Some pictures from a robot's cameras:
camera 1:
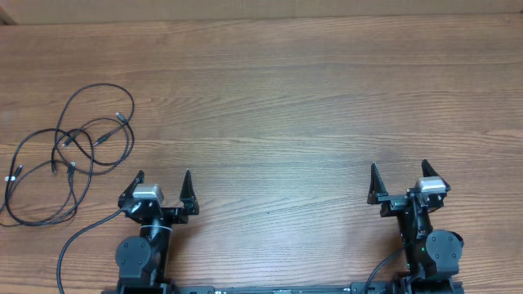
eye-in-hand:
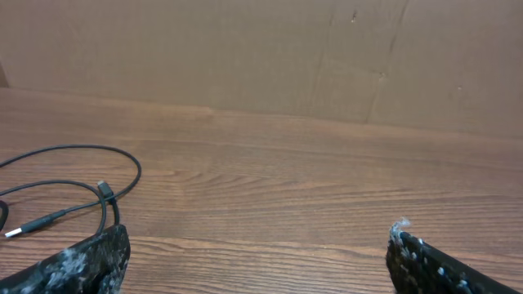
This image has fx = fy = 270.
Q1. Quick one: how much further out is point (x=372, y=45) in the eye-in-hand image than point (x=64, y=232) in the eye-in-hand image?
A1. Point (x=372, y=45) in the eye-in-hand image is 28.5 centimeters farther back.

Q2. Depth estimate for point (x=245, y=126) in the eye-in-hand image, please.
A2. That's 54.8 centimeters.

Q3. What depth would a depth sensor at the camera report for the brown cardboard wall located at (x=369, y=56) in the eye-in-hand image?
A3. About 57.6 centimeters from the camera.

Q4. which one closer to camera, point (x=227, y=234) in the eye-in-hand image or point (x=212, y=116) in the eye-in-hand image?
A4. point (x=227, y=234) in the eye-in-hand image

